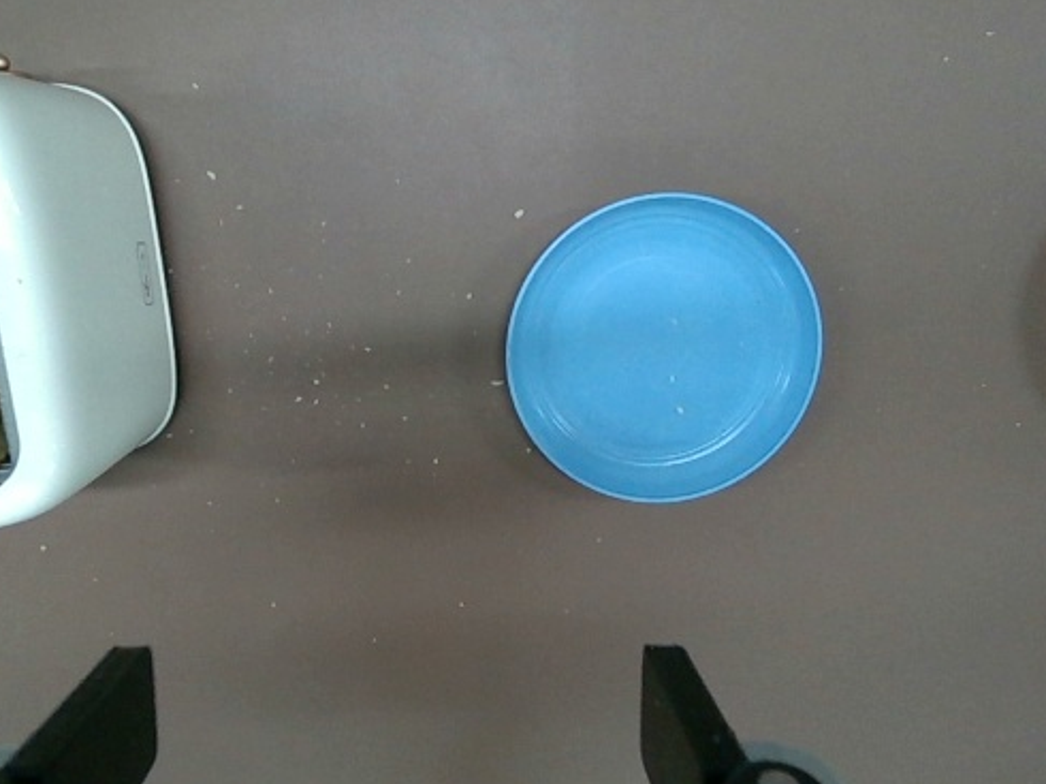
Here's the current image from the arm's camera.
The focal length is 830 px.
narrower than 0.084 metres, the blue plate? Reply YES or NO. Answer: NO
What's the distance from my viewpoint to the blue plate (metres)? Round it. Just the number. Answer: 0.53
